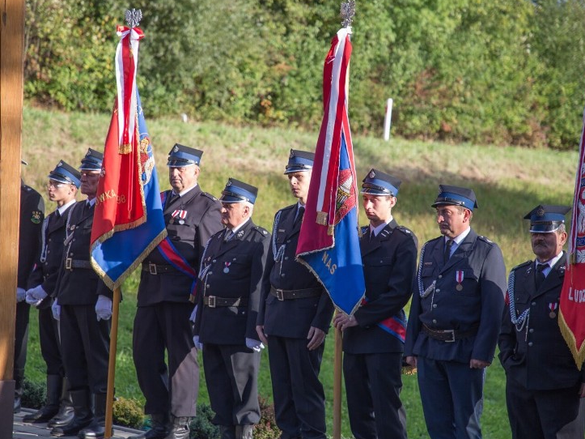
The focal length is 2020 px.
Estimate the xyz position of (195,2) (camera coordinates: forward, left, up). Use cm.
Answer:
(5178, 249, 557)

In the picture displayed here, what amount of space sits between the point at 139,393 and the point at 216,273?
5940 millimetres

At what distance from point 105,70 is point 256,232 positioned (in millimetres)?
37243

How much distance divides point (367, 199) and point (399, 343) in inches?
40.1

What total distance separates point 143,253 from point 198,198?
29.3 inches

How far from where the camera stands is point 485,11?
71382 mm

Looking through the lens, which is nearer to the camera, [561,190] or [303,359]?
[303,359]

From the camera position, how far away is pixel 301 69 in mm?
62033

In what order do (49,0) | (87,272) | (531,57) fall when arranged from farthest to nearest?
(531,57) > (49,0) > (87,272)

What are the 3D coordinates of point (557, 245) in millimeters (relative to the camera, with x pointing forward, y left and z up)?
(12376, -1621, -161)

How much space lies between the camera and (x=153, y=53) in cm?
5334

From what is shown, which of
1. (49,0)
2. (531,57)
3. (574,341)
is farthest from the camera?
(531,57)

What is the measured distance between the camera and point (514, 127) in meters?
70.2

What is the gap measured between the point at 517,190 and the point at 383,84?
2049 centimetres

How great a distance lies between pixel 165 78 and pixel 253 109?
24.8 ft

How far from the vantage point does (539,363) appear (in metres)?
12.1

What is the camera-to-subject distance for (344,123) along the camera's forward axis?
14032 mm

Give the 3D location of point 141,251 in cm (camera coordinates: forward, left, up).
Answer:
(1555, 116, -25)

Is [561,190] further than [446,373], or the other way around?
[561,190]

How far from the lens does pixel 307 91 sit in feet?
204

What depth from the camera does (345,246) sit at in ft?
44.8

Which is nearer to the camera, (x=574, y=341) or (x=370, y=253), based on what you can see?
(x=574, y=341)

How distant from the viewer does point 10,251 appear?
1323 cm
